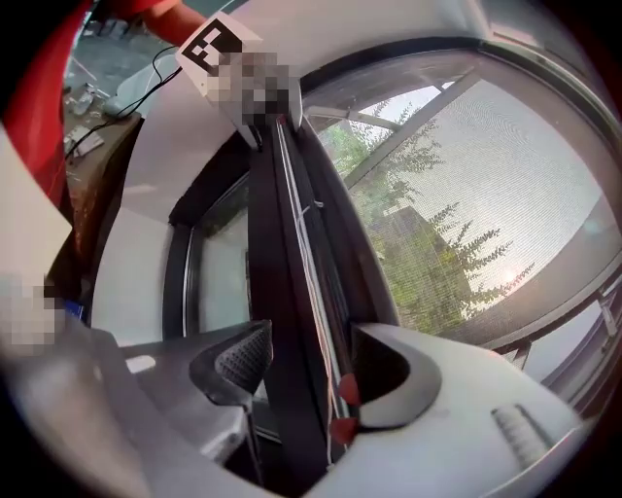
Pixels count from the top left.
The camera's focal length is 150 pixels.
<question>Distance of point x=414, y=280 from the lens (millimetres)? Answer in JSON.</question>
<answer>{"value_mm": 370}</answer>
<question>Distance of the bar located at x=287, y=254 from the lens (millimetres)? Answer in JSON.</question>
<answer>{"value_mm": 124}</answer>
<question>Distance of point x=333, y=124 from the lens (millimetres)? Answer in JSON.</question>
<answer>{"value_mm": 364}</answer>
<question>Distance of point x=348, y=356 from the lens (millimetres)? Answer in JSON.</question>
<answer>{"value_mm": 86}</answer>
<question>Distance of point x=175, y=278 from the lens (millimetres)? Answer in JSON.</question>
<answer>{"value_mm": 486}</answer>
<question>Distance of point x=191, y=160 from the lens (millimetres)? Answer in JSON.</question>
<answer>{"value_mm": 359}</answer>
